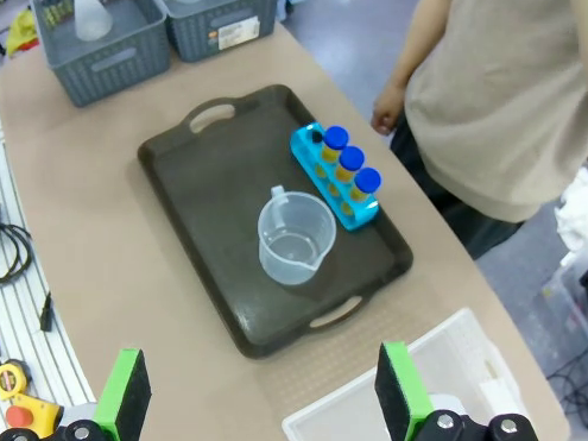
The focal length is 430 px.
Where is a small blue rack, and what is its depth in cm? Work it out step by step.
Location: (307, 150)
Edges: (300, 128), (366, 223)
Apparent size = √((366 − 300)² + (223 − 128)²) = 116 px
True size ≈ 17.5 cm
Distance = focal length × true size / apparent size = 430 × 17.5 / 116 = 64.9 cm
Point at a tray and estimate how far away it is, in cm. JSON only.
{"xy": [214, 174], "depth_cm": 68.3}
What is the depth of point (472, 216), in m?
0.760
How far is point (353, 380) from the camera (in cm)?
54.1
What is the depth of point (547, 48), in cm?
43.3
